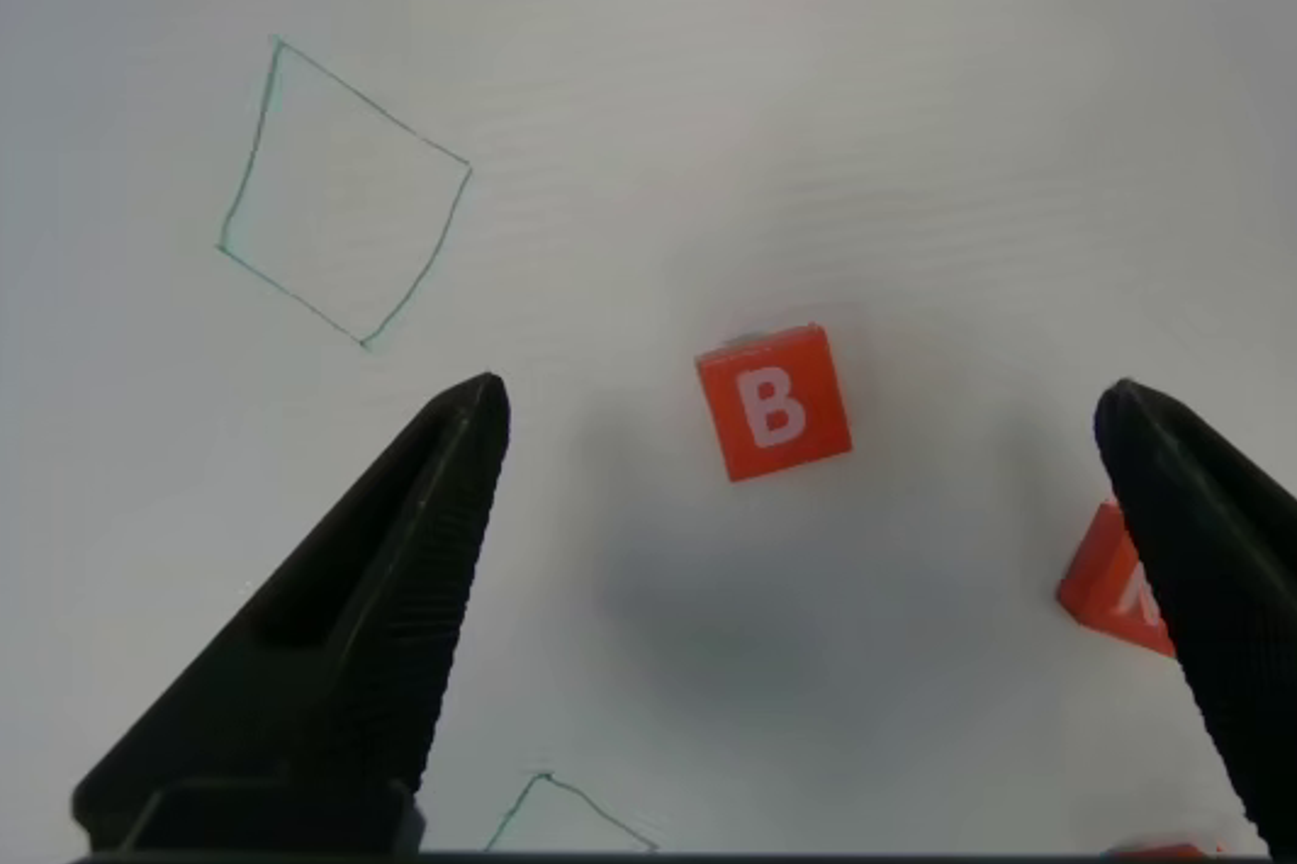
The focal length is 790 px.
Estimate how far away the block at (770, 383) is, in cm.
17.6
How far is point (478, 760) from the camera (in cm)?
21.1
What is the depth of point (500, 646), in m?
0.20
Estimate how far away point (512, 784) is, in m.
0.21
